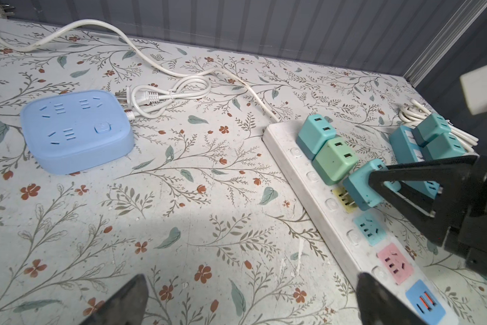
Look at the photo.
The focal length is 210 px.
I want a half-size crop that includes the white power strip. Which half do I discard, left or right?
left
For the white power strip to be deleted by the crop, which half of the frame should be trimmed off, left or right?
right
